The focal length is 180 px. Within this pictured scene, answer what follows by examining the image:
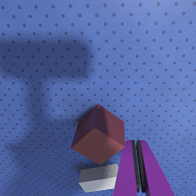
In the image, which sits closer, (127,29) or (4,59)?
(127,29)

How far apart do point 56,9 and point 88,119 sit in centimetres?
11.0

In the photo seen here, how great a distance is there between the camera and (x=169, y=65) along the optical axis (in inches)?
6.60

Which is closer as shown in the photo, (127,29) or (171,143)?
(127,29)

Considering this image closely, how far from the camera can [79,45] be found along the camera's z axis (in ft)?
0.548

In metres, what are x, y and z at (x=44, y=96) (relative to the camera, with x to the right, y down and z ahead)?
(-0.060, -0.001, 0.203)

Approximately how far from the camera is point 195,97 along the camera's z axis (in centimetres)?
18.4

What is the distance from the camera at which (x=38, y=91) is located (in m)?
0.200

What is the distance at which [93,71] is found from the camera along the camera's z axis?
18.0 centimetres

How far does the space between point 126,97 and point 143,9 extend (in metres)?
0.087

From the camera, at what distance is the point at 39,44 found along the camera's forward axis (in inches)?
6.72

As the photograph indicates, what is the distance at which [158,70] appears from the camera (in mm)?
171

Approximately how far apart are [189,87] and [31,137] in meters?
0.204

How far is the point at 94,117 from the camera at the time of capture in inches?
7.14

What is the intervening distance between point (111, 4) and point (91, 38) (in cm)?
3.3

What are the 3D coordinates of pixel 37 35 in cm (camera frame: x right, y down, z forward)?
(-5.5, -5.7, 16.6)

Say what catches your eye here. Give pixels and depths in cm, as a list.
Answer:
- block [98, 178]: 24.6 cm
- cube [99, 135]: 17.2 cm

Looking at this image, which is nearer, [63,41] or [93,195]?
[63,41]
